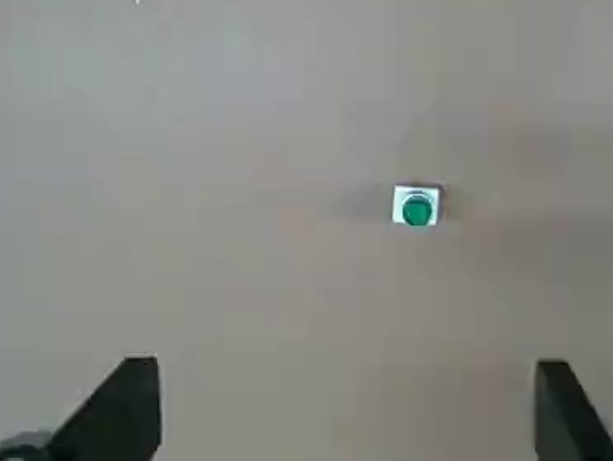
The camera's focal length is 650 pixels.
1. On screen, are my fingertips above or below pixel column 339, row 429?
Above.
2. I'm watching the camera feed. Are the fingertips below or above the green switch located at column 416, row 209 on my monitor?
Below.
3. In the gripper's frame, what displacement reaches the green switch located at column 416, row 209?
Right: 2.7 cm, down: 3.3 cm, forward: 35.6 cm.
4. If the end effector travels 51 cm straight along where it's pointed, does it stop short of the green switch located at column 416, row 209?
No.
